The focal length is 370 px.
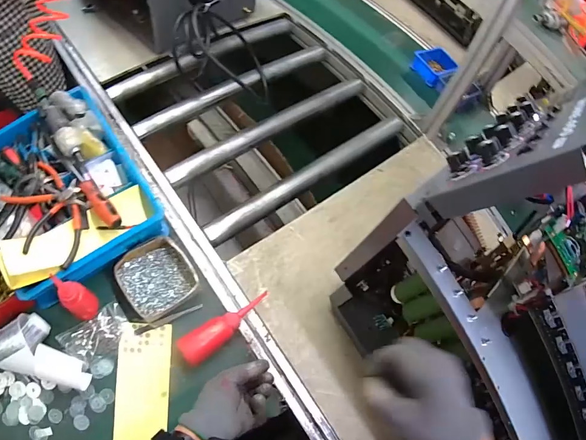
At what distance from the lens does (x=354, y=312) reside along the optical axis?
0.623 m

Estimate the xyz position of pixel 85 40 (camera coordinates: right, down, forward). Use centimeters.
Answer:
(-54.3, -52.5, 84.5)

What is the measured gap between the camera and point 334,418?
571 millimetres

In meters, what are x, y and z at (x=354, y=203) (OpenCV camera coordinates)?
(0.126, -0.034, 0.760)

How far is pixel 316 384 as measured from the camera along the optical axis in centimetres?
58.6

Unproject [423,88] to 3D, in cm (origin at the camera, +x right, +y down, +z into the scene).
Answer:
(40.3, -37.6, 100.9)

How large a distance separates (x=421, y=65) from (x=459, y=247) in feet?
2.188

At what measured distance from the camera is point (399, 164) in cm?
83.5

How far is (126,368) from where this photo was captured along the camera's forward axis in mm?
514

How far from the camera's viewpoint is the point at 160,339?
1.798 ft

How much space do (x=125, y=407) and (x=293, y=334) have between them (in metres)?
0.302

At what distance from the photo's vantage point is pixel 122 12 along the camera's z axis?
2.864 feet

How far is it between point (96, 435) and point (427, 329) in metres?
0.518

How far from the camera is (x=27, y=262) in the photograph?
1.478 ft

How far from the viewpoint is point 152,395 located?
1.650 feet
